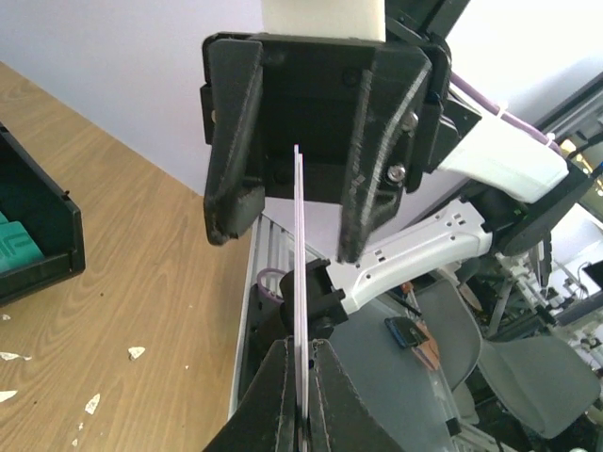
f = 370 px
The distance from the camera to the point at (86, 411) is 31.9 cm.
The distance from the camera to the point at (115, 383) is 35.2 cm.
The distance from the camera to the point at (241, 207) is 12.2 cm.
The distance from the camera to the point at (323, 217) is 76.9 cm.
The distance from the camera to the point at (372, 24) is 14.8 cm.
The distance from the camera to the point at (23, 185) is 35.7 cm.
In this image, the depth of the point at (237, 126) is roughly 11.1 cm.
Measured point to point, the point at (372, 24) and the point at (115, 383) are 37.1 cm apart.
